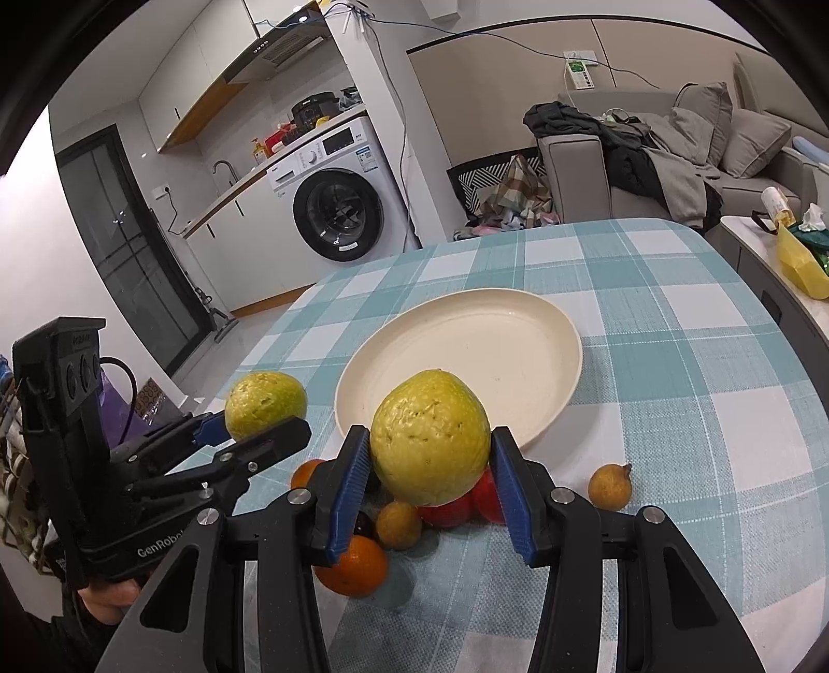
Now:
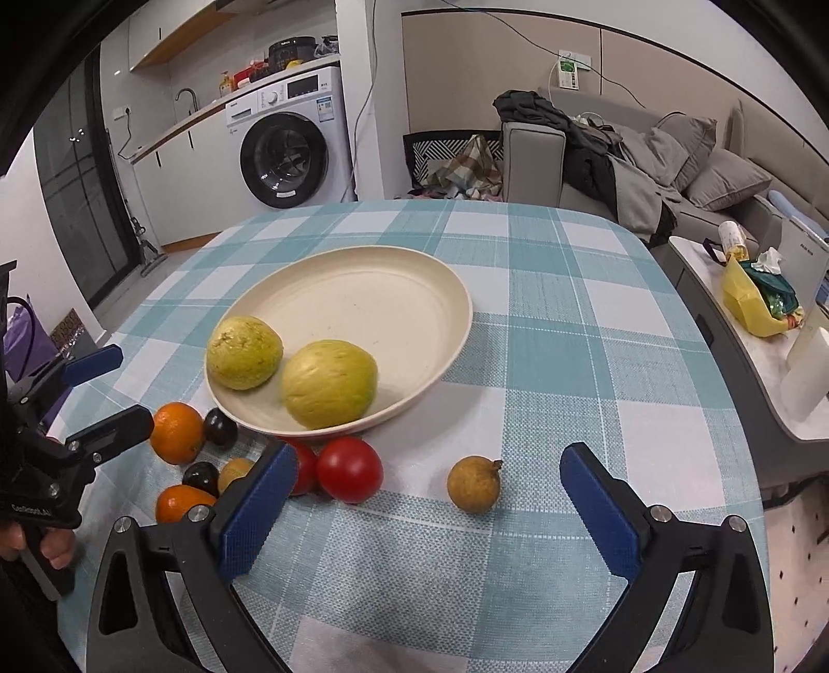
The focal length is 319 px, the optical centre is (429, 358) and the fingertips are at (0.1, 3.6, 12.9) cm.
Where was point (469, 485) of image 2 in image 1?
[609, 489]
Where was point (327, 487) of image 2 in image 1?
[485, 513]
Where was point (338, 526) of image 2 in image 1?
[495, 547]
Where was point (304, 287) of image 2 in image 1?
[413, 337]
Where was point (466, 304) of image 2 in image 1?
[573, 332]
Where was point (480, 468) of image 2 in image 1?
[615, 473]
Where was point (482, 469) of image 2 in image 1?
[617, 474]
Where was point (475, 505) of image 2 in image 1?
[615, 505]
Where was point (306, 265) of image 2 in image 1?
[411, 316]
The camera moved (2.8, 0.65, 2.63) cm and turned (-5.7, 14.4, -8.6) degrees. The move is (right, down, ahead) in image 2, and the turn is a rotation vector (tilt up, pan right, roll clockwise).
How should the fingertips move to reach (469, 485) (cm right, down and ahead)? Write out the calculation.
Same point in image 1: (609, 489)
Lens distortion: too large to triangulate
Depth by eye ≈ 13.3 cm
Right of the camera ≈ 1.8 cm
Down from the camera ≈ 5.7 cm
Offset = (right, down, depth) - fingertips = (1.8, 5.7, 13.3) - (0.1, 3.6, 12.9) = (1.7, 2.1, 0.4) cm
Between the fingers? no
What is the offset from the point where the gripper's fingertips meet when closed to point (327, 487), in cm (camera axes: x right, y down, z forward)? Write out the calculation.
Same point in image 1: (485, 513)
Lens distortion: too large to triangulate
Depth by eye ≈ 13.9 cm
Right of the camera ≈ -4.9 cm
Down from the camera ≈ 6.3 cm
Offset = (right, down, depth) - fingertips = (-4.9, 6.3, 13.9) - (0.1, 3.6, 12.9) = (-5.0, 2.7, 1.0) cm
Between the fingers? no
